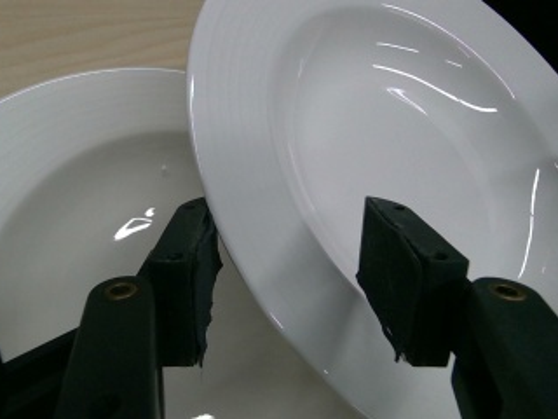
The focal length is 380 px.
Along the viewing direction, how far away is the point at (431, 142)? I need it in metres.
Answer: 0.186 metres
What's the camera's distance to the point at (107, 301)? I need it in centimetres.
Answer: 6.5 centimetres
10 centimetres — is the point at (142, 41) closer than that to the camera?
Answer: No
